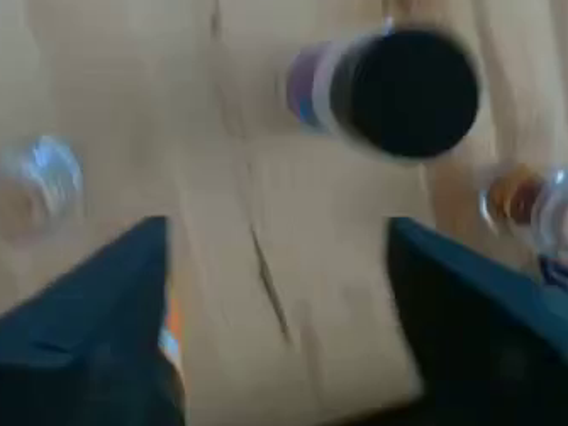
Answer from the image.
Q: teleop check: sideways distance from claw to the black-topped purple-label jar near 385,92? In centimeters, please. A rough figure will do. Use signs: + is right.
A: +4
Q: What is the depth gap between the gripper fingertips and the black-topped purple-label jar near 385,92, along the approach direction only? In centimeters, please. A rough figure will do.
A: 7
